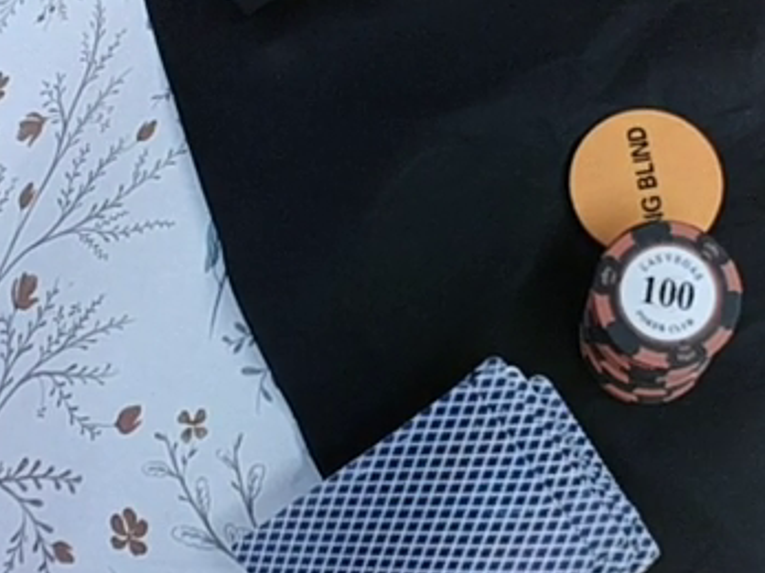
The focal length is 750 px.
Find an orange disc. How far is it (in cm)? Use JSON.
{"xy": [642, 168], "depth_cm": 23.0}
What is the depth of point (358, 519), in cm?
19.4
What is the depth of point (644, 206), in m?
0.228
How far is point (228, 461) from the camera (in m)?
0.231
